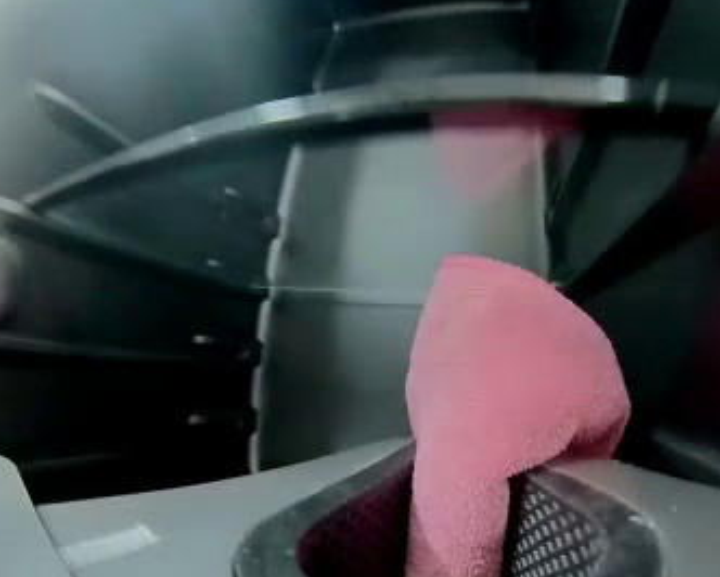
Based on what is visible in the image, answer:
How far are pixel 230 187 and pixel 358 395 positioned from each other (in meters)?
0.24

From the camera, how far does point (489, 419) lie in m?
0.07

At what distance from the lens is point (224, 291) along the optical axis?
0.33 m

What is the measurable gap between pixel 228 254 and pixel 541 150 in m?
0.33

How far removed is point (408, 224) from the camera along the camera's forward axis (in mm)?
328

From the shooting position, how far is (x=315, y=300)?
352 millimetres

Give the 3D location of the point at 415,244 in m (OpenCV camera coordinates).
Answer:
(0.054, -0.045, 0.322)

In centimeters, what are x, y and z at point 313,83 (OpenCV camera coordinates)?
(-7.4, -27.2, 40.8)

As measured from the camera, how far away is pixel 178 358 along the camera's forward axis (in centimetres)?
28.4

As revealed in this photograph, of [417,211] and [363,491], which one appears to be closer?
[363,491]

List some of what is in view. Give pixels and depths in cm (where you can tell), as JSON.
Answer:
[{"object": "glass shelf", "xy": [408, 118]}, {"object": "pink cloth", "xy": [499, 408], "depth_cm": 7.5}]

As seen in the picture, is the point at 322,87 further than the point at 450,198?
Yes

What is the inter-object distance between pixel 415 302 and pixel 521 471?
0.24 m

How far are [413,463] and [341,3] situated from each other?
557mm

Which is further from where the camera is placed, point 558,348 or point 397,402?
point 397,402

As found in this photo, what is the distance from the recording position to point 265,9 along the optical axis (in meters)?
0.33

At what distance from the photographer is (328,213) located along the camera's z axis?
364 mm

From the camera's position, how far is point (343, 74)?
1.310 ft
